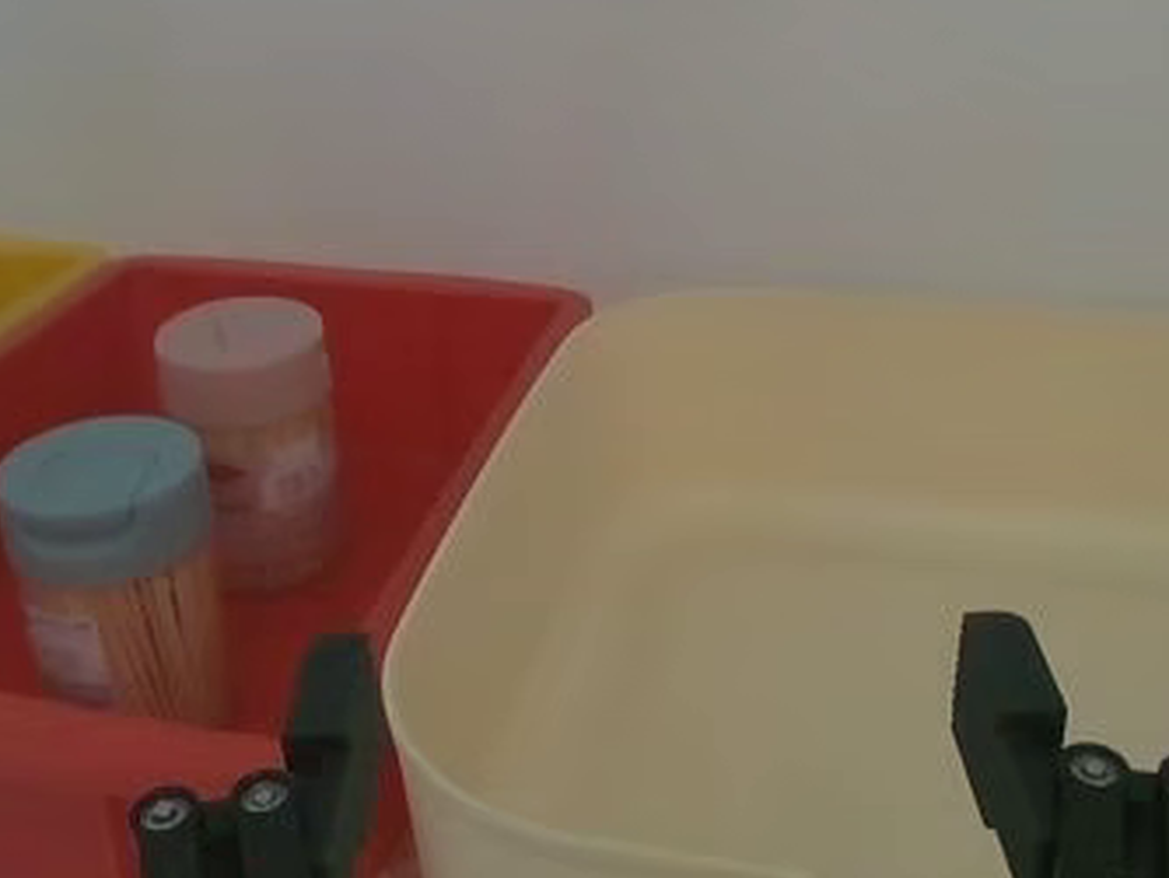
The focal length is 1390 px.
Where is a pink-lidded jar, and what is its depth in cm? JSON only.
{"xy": [239, 362], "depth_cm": 39.4}
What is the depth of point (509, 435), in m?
0.359
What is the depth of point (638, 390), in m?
0.450
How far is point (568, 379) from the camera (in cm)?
41.0
